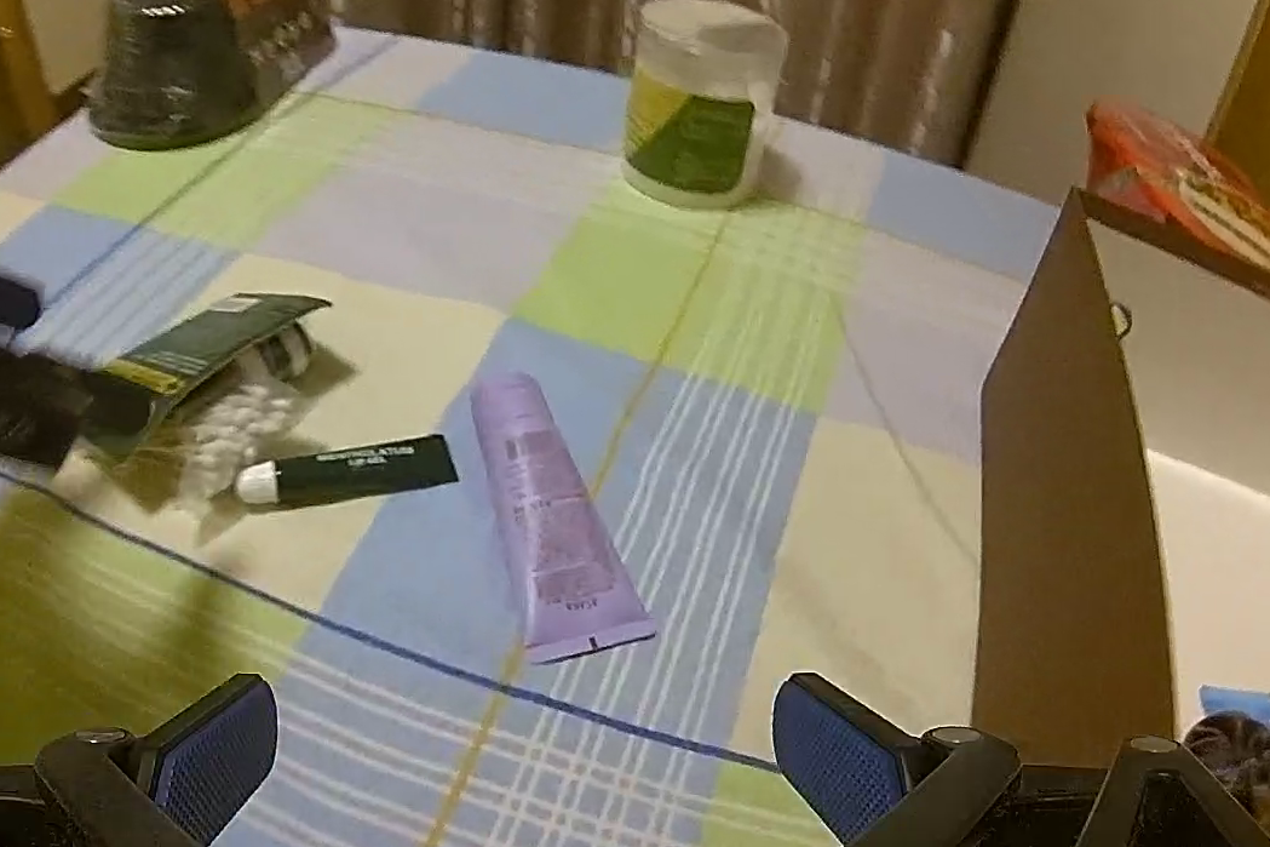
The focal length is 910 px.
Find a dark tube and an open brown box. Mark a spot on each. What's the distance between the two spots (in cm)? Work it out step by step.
Dark tube: pixel (357, 469), depth ~ 33.6 cm
Open brown box: pixel (1066, 479), depth ~ 25.8 cm
Offset in the image plane ~ 23.9 cm
Depth offset = 33.6 - 25.8 = 7.8 cm
Distance = sqrt(offset in the image plane**2 + depth offset**2) = sqrt(23.9**2 + 7.8**2) = 25.1 cm
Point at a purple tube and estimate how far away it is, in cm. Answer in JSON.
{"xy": [557, 527], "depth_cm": 31.2}
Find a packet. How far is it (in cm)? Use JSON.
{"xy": [212, 358], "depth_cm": 33.4}
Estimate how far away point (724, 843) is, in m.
0.253
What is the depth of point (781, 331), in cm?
41.6
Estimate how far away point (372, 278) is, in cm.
42.7
